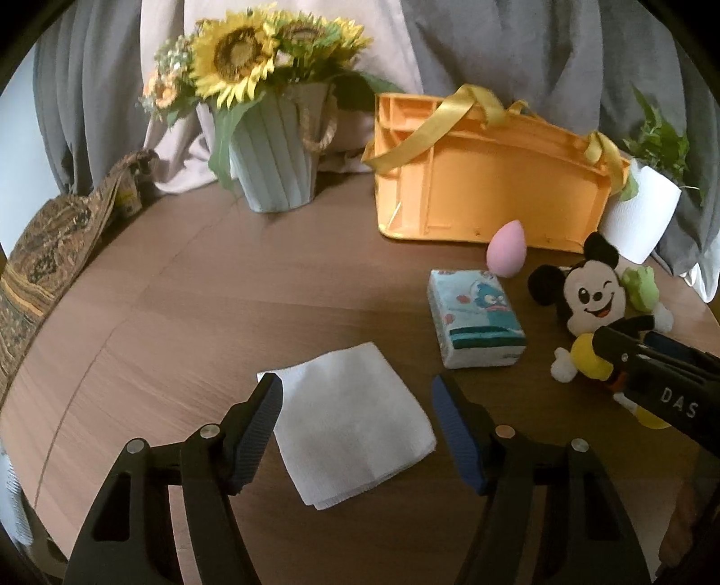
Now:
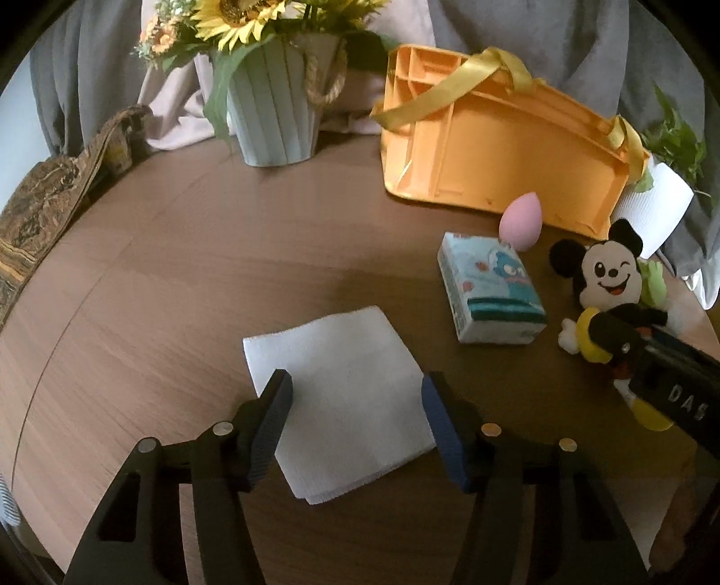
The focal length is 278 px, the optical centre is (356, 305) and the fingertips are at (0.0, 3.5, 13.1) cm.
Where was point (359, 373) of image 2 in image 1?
[355, 399]
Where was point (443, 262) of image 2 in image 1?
[431, 297]
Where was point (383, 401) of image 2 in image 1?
[376, 421]
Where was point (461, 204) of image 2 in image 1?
[449, 239]
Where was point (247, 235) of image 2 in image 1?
[256, 279]
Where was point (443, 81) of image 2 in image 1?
[422, 126]
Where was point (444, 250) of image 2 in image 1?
[431, 286]
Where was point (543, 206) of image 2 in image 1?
[527, 232]
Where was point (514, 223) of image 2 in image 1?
[499, 252]
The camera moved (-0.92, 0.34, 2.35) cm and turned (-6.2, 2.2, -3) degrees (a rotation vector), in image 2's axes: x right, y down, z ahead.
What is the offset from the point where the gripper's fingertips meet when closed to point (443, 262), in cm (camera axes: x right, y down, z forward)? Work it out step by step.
In image 1: (431, 297)
Lens distortion: too large to triangulate
Depth by eye ≈ 17.1 cm
Right of the camera ≈ 5.6 cm
Down from the camera ≈ -2.8 cm
From the fingertips = (right, down, depth) - fingertips = (5.6, -2.8, 17.1) - (0.0, 3.5, 13.1) = (5.6, -6.3, 4.0) cm
If I closed now, would that point be between the fingertips? no
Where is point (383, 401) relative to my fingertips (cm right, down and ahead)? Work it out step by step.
In image 1: (376, 421)
Lens distortion: small
Corrected for the turn = (376, 421) rotated by (6.2, -2.2, 3) degrees = (360, 388)
Parallax in x = 360 - 383 = -23 px
Pixels from centre = 360 - 356 = 4 px
Depth = (focal length · move right - pixels from centre · move ahead) / parallax = (278 · (-0.92) - 4 · 2.35) / (-23) = (-255.76 - 9.4) / (-23) = -265.16 / (-23) = 11.5 cm
Right of the camera ≈ 1.2 cm
Down from the camera ≈ 4.1 cm
From the fingertips = (right, down, depth) - fingertips = (1.2, 4.1, 11.5) - (0.0, 3.5, 13.1) = (1.2, 0.6, -1.6) cm
If I closed now, would that point be between the fingertips? yes
